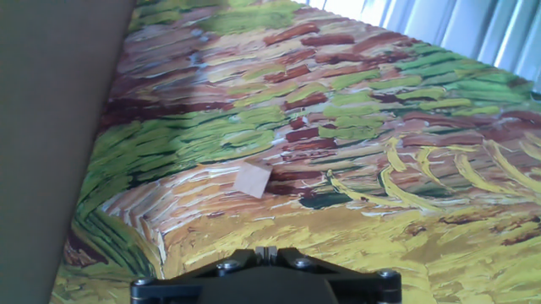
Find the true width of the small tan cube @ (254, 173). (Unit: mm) Looks like 30 millimetres.
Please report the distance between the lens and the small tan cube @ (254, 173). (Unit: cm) About 38 centimetres from the camera.
